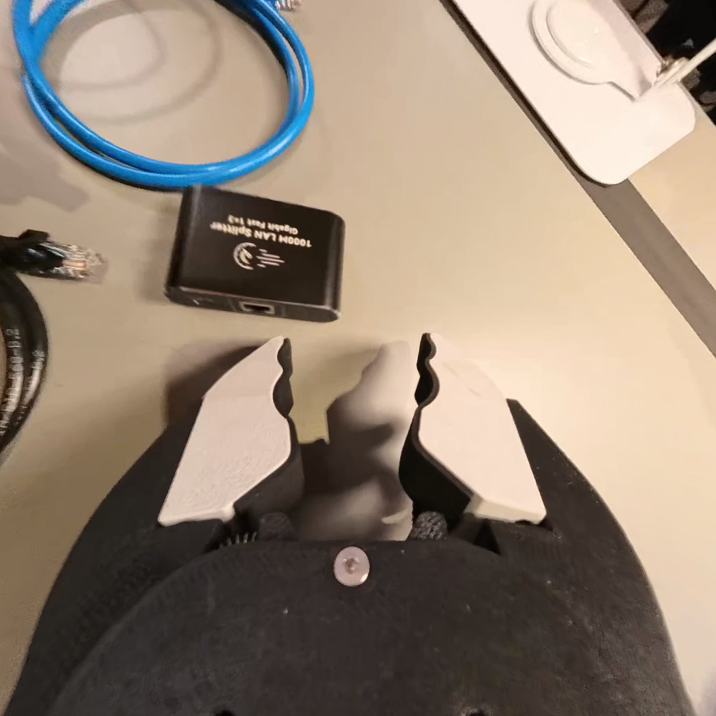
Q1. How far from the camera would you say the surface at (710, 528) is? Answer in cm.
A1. 18.6

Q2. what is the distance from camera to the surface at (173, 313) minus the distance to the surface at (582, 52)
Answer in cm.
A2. -9.4

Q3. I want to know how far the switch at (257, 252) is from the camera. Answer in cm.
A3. 13.5

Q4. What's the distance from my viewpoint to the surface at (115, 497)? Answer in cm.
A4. 6.4

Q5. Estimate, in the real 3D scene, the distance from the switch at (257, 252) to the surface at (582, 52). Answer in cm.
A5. 30.9

